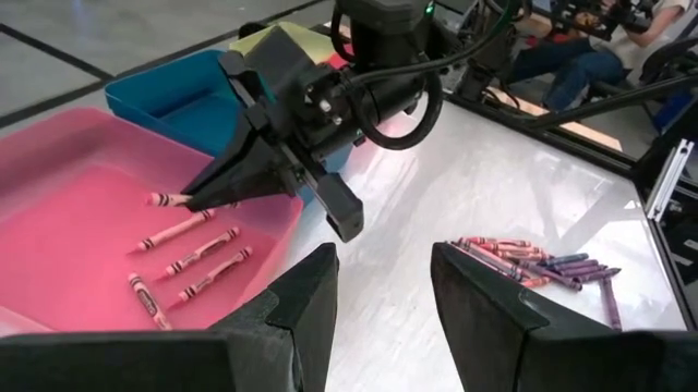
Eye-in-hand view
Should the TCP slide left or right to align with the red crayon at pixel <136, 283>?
left
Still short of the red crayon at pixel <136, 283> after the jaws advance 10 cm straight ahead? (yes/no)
Yes
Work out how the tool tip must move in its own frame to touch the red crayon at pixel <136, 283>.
Left: 19.2 cm; down: 11.2 cm; forward: 15.6 cm
